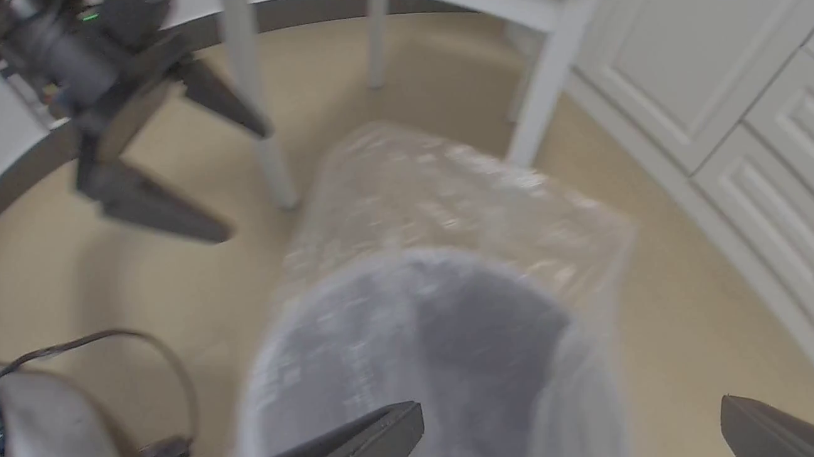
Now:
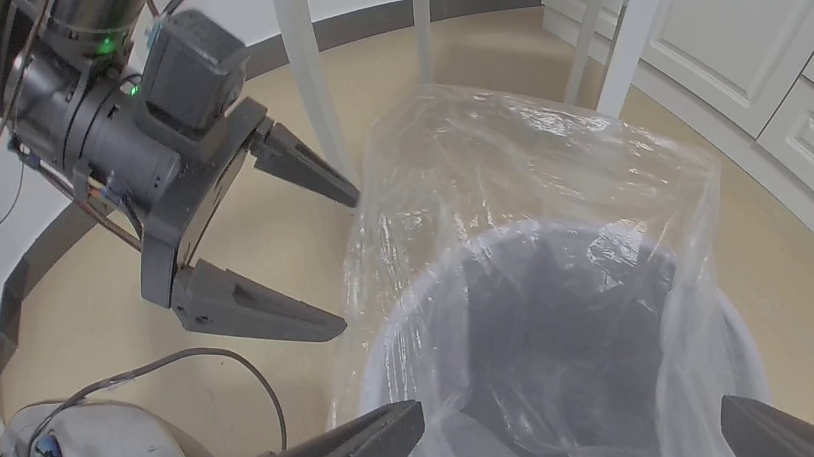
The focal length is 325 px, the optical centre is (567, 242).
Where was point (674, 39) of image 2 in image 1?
[627, 67]
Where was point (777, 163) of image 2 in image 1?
[709, 201]
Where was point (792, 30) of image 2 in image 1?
[740, 75]
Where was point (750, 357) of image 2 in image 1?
[611, 403]
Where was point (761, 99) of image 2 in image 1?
[701, 138]
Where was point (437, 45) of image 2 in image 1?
[391, 43]
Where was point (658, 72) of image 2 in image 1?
[606, 98]
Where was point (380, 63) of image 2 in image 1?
[335, 50]
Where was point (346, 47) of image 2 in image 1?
[306, 28]
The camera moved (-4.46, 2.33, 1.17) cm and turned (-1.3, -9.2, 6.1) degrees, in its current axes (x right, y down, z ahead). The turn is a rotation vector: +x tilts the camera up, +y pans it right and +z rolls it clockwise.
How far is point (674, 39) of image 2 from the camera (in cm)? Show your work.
In image 1: (627, 67)
Lens distortion: too large to triangulate
Depth ≈ 67.1 cm
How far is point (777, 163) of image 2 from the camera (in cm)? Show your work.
In image 1: (709, 201)
Lens distortion: too large to triangulate
Depth ≈ 64.4 cm
